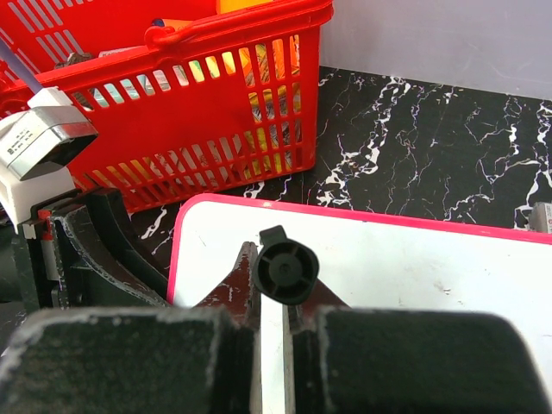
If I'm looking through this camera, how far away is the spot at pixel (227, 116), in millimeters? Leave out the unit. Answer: 361
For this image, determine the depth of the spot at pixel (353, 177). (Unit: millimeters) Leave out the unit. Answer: 461
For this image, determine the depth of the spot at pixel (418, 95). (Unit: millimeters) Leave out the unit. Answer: 529
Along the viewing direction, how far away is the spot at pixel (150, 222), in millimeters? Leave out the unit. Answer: 474
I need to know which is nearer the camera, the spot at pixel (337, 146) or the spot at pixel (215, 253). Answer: spot at pixel (215, 253)
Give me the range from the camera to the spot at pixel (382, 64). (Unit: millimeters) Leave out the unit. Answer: 558
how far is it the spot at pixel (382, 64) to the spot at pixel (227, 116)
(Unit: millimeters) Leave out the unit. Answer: 333
